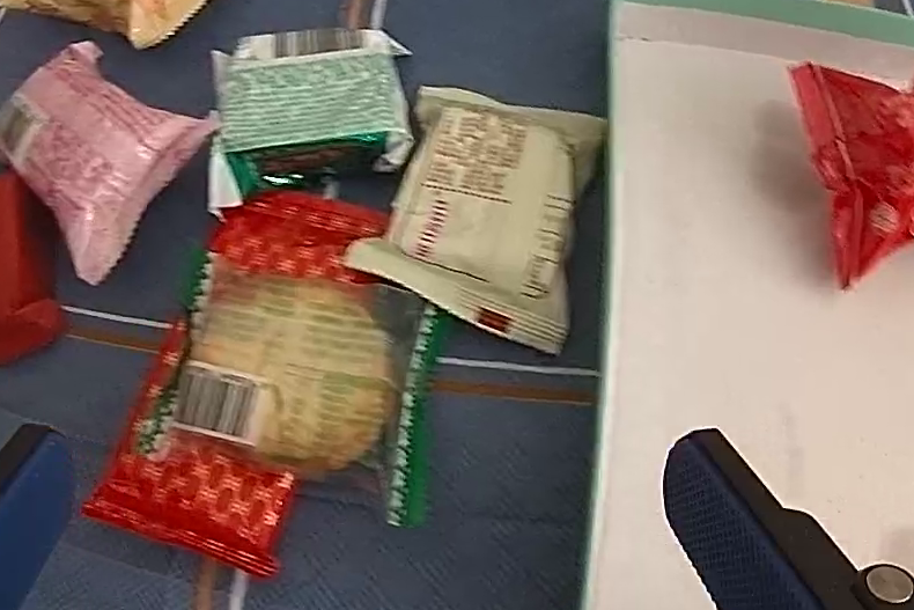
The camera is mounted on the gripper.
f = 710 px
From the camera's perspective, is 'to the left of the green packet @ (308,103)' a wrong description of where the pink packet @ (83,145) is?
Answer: no
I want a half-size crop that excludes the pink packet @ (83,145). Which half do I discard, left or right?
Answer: left
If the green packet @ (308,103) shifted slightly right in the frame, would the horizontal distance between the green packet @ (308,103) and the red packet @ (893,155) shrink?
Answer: yes
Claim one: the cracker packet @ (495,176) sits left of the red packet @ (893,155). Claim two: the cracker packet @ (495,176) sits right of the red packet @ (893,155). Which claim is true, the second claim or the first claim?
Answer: the first claim
